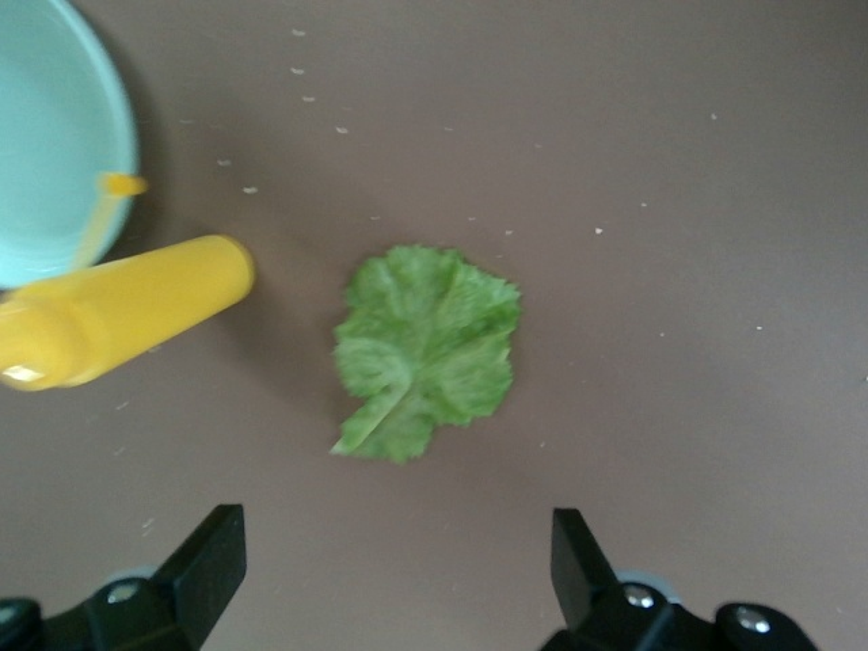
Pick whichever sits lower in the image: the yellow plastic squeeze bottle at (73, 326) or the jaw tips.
The jaw tips.
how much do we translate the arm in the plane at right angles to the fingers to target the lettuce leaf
0.004 m to the right, then 0.032 m up.
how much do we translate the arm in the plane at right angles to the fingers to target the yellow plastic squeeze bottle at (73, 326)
0.137 m to the left, then 0.055 m up.
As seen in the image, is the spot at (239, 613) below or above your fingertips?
Below.
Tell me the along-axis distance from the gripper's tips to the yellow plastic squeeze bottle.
0.056 m.
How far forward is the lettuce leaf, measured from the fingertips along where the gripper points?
0.176 m.
